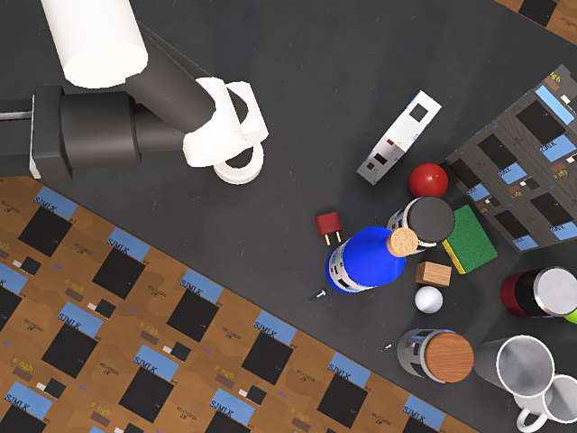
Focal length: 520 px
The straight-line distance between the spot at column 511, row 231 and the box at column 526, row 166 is 17 centimeters.
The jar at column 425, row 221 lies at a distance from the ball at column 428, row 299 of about 13 centimeters.
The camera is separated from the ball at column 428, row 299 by 81 centimeters.
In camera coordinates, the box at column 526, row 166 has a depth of 71 centimeters.
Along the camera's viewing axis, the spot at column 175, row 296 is 174 centimeters out.
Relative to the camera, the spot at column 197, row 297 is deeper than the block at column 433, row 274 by 92 centimeters.
